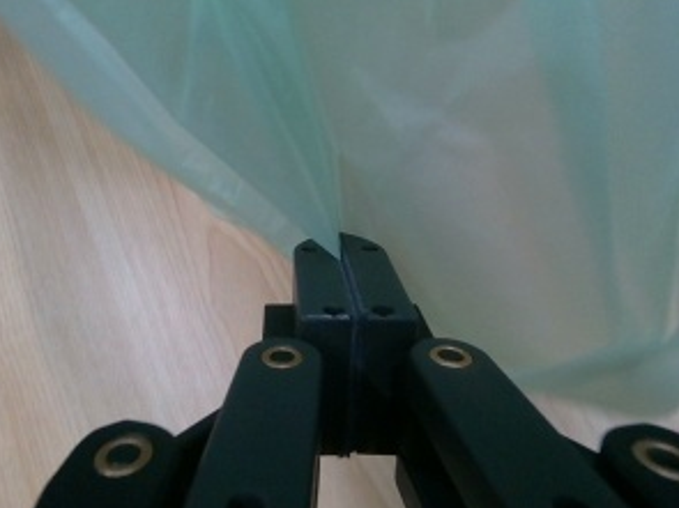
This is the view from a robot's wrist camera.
Operator: the depth at the spot at x=157, y=364 in cm?
Robot: about 18.1 cm
Operator: Give the depth of the bag at x=489, y=152 relative to the camera. In cm, please.
Robot: about 19.9 cm
Operator: How far off is the spot at x=565, y=31 from the bag at x=489, y=152 in cm?
Robot: about 6.1 cm
Operator: How much distance separates the camera from the spot at x=588, y=191 in cm?
Robot: about 19.6 cm
Operator: If I drew a straight line from the spot at x=588, y=191 to the spot at x=157, y=364, how long would it be in cm?
Robot: about 17.3 cm
